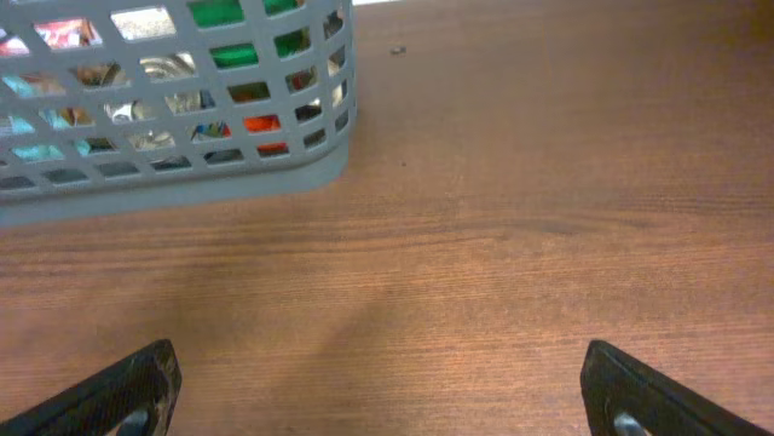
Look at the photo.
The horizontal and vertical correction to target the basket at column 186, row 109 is 12.1 cm to the left and 3.2 cm up.
